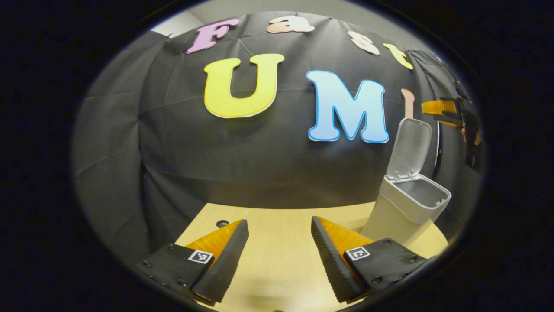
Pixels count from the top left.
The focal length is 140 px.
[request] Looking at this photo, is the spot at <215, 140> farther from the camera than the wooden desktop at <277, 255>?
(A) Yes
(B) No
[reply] (A) Yes
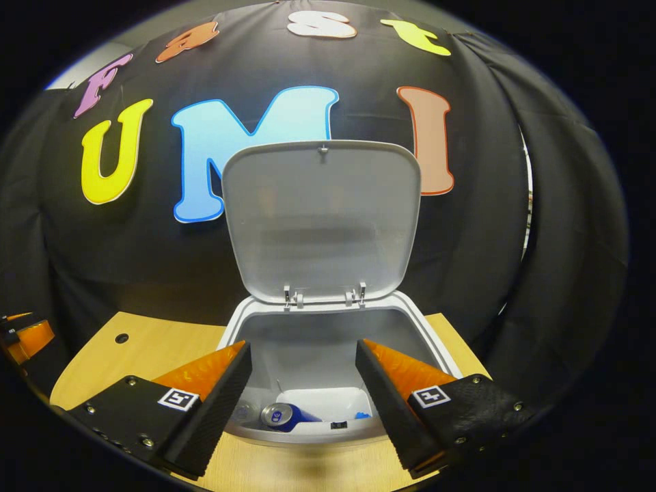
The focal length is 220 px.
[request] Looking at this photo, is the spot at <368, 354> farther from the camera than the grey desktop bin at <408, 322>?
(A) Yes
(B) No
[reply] (B) No
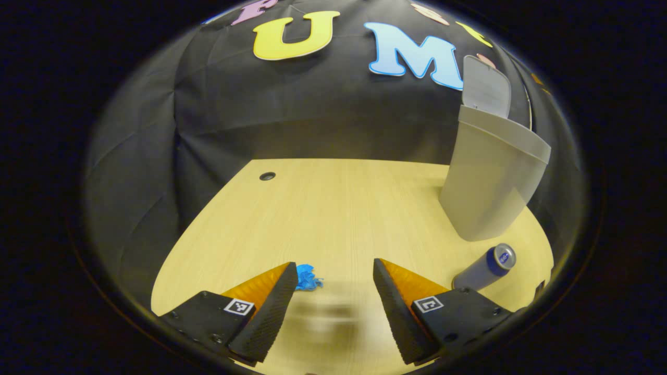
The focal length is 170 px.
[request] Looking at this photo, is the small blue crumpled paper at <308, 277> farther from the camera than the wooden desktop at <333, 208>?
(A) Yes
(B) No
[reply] (B) No
